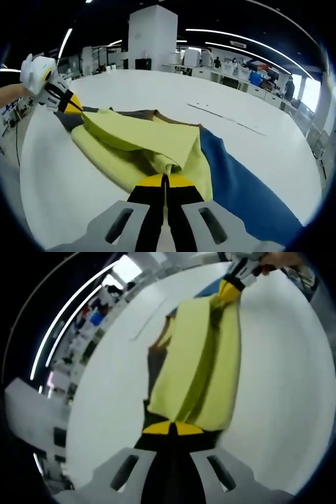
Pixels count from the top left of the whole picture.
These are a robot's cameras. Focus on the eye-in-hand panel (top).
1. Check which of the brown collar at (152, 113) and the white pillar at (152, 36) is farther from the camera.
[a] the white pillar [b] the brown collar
[a]
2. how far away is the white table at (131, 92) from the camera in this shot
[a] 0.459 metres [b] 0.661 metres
[a]
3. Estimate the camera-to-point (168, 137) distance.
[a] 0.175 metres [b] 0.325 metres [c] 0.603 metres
[a]
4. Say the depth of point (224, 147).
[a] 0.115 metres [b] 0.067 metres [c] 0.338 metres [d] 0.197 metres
[d]
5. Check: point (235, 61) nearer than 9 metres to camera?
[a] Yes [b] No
[a]
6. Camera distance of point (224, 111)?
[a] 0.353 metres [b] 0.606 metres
[a]
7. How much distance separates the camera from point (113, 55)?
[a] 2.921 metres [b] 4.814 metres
[b]
